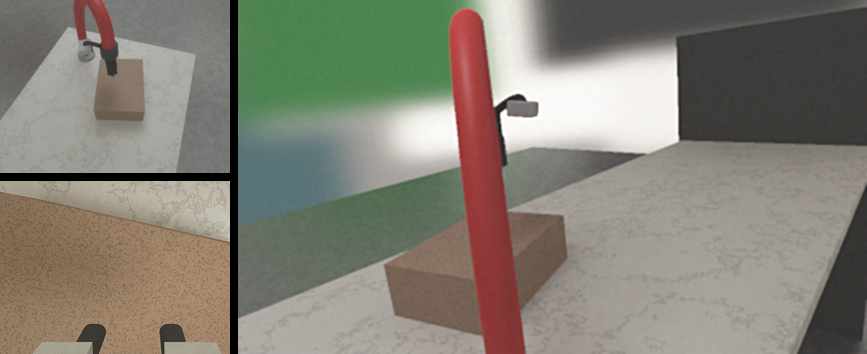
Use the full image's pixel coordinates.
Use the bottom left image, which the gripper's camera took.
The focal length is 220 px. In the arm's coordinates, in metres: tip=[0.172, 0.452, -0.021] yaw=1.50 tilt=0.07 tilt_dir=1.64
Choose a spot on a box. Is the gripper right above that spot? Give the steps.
Box: at (115, 281)
Going straight down, the gripper lands at: (133, 292)
Offset right in the image: about -0.016 m
Offset up in the image: about 0.010 m
Image right, in the arm's axes = (cos(yaw), sin(yaw)) = (cos(1.50), sin(1.50)) = (0.071, 0.997)
Image up, in the arm's axes = (-sin(yaw), cos(yaw)) = (-0.997, 0.071)
Move = offset right * image right + offset up * image up = -0.016 * (0.071, 0.997) + 0.010 * (-0.997, 0.071) = (-0.011, -0.015) m
New position = tip + move = (0.172, 0.452) + (-0.011, -0.015) = (0.161, 0.437) m
Length of the move = sqrt((-0.011)^2 + (-0.015)^2) = 0.019 m
Lined up (within 0.02 m)? 0.019 < 0.02, so yes
